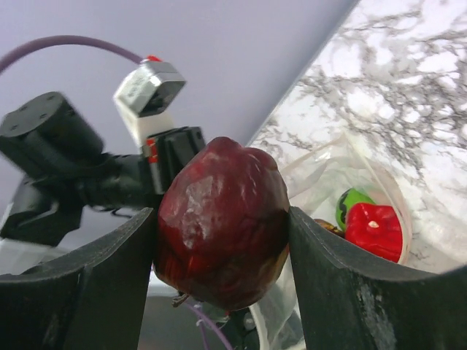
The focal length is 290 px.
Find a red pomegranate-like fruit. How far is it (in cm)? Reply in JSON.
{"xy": [222, 248], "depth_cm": 11.9}
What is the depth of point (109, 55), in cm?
54.1
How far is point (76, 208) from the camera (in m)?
0.30
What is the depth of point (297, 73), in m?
0.73
